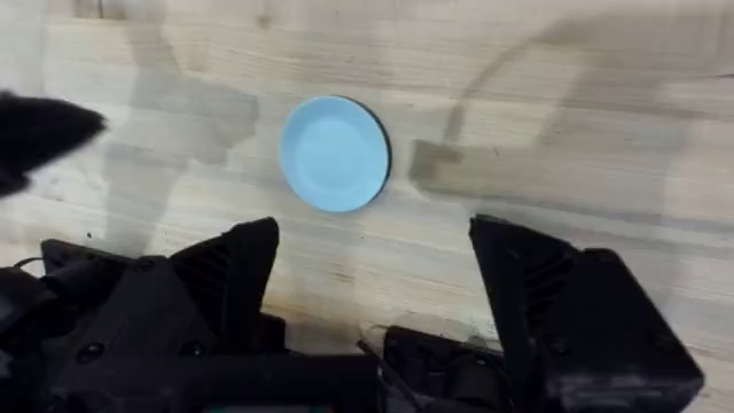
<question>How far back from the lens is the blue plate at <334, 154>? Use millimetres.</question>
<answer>412 mm or so.</answer>
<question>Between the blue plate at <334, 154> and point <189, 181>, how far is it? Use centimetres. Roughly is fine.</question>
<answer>Looks like 19 cm.</answer>
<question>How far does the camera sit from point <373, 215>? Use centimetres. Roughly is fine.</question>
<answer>About 42 cm from the camera.</answer>
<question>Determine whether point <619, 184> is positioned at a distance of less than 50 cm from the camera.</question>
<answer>Yes</answer>
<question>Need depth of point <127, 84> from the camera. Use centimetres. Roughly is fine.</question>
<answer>Roughly 47 cm from the viewpoint.</answer>
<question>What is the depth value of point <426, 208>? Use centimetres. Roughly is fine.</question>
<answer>40 cm.</answer>
